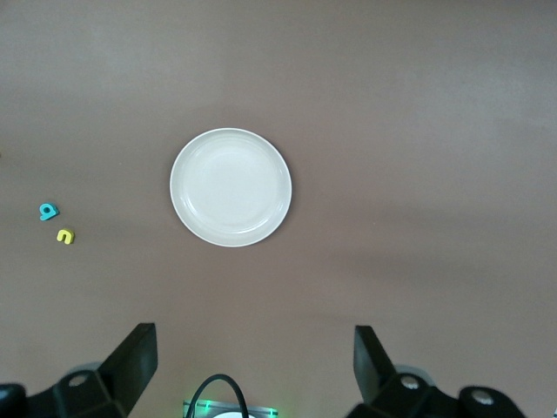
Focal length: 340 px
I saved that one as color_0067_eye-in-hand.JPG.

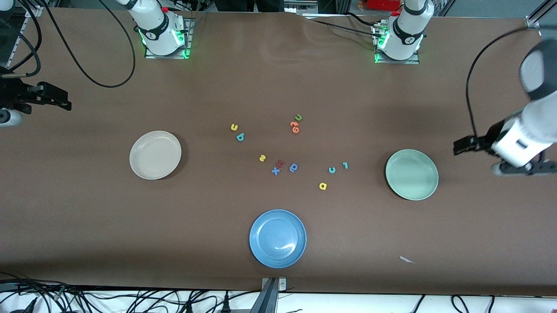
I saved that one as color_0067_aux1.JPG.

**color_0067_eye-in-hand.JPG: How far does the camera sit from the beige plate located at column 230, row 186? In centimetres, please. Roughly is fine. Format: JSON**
{"result_cm": 57}

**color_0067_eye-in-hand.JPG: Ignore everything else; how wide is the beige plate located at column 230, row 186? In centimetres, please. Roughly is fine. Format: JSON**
{"result_cm": 20}

